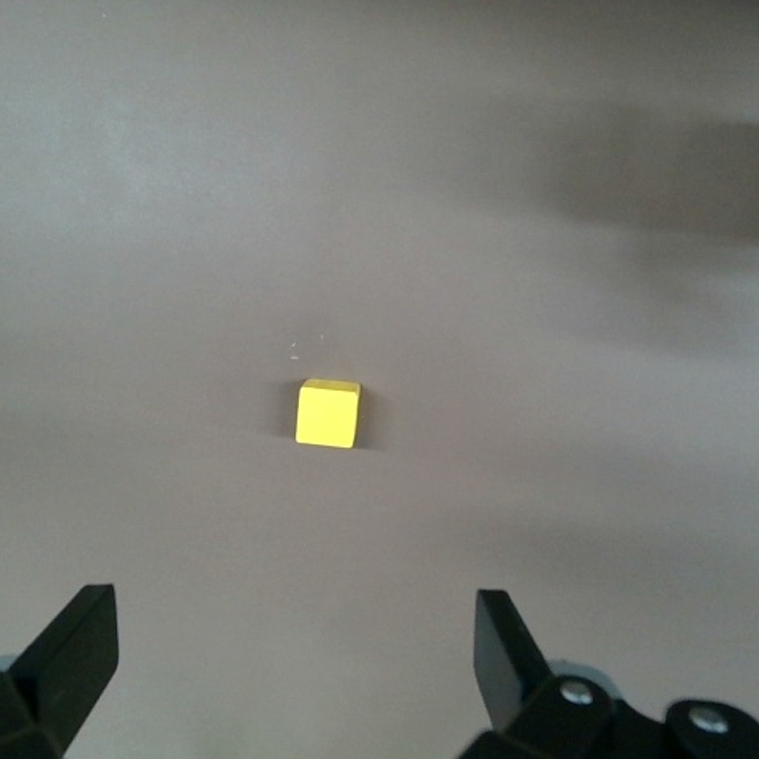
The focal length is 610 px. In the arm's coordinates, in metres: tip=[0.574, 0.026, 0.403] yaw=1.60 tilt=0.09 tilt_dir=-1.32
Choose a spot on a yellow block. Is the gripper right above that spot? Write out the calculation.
Yellow block: pixel (329, 402)
Spot straight below the gripper: (365, 385)
Gap right in the picture ≈ -0.028 m
Gap up in the picture ≈ -0.006 m
Picture right, in the arm's axes = (cos(yaw), sin(yaw)) = (cos(1.60), sin(1.60)) = (-0.029, 1.000)
Picture up, in the arm's axes = (-sin(yaw), cos(yaw)) = (-1.000, -0.029)
Move = gap right × picture right + gap up × picture up = -0.028 × (-0.029, 1.000) + (-0.006) × (-1.000, -0.029) = (0.007, -0.028) m
Target = tip + move = (0.574, 0.026) + (0.007, -0.028) = (0.581, -0.002) m
Distance to move = √(0.007² + (-0.028)²) = 0.029 m
Lined up (within 0.02 m)? 0.029 ≥ 0.02, so no
